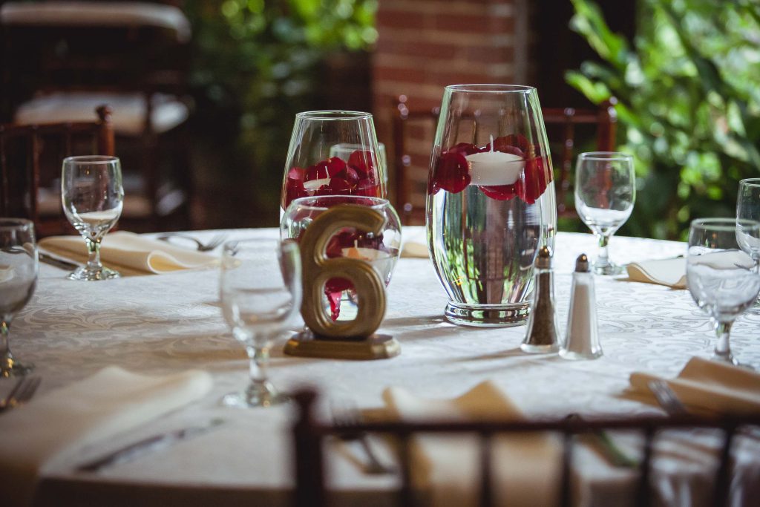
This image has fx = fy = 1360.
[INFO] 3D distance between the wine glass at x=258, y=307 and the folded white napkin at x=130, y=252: 0.62 metres
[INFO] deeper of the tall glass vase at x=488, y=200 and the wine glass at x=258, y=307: the tall glass vase
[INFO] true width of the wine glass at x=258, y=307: 0.07 metres
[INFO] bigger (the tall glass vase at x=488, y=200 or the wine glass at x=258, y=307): the tall glass vase
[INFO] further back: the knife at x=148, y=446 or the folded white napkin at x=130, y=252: the folded white napkin
